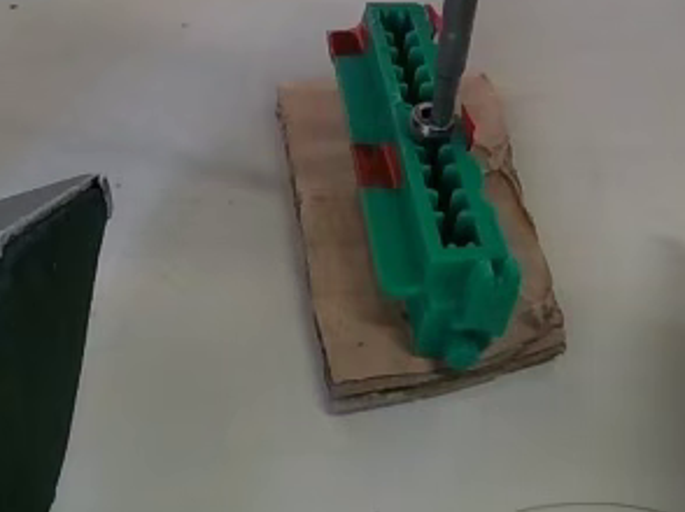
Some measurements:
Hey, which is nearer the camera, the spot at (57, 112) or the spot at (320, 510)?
the spot at (320, 510)
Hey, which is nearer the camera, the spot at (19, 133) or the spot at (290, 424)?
the spot at (290, 424)
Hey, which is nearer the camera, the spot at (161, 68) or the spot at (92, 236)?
the spot at (92, 236)
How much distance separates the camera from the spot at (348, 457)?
9.7cm
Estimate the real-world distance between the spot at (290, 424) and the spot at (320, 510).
1.0cm
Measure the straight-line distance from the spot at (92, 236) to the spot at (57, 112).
3.8cm
